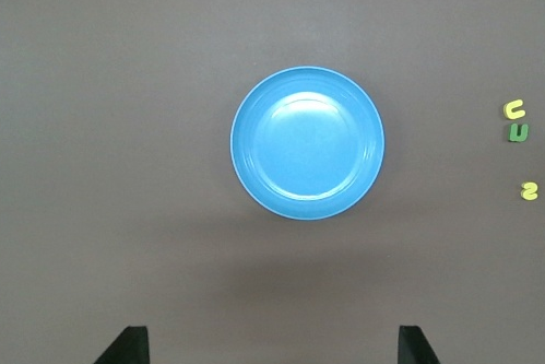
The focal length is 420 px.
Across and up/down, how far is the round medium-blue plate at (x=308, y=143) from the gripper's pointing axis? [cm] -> Right 1.9 cm and up 6.9 cm
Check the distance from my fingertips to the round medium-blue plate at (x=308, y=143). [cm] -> Approximately 41.1 cm
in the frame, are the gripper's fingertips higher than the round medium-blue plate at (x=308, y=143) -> No
